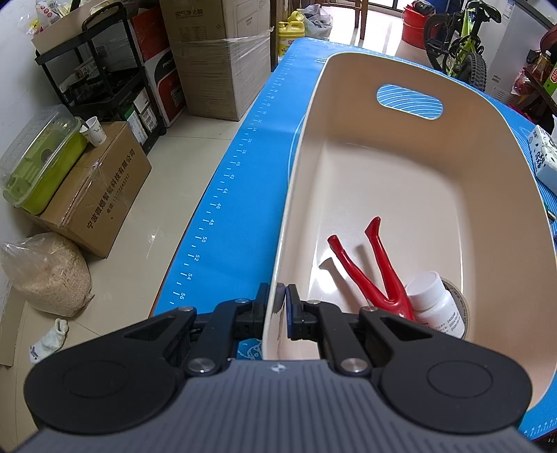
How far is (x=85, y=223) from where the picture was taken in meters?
0.59

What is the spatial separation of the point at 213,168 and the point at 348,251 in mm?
735

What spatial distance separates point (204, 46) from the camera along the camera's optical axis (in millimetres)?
697

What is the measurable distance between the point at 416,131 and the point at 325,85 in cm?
13.8

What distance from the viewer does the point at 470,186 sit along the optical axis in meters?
0.24

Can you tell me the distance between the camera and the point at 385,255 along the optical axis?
8.27 inches

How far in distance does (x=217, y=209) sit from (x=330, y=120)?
6.26 inches

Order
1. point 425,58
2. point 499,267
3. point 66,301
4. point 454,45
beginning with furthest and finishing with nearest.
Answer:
1. point 425,58
2. point 454,45
3. point 66,301
4. point 499,267

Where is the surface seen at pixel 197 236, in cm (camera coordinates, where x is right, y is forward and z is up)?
(-8.1, 24.7, -0.8)

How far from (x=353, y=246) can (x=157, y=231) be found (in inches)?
26.87

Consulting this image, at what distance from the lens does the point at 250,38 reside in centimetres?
76.3

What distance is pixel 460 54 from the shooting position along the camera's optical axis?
605mm

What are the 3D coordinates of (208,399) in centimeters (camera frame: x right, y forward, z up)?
(-1.5, 4.5, -3.6)

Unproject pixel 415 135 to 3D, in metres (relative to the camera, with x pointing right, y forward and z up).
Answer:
(0.163, 0.268, 0.111)

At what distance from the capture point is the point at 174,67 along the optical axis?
0.82 metres

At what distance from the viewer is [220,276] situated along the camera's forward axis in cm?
22.9

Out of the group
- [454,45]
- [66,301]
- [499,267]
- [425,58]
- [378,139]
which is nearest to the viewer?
[499,267]

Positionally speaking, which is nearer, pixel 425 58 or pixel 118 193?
pixel 118 193

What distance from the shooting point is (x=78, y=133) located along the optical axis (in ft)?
1.86

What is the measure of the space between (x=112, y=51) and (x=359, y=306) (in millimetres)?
1055

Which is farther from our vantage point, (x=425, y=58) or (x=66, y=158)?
(x=425, y=58)

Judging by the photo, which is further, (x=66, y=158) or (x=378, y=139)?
(x=66, y=158)

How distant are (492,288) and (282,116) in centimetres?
32.3
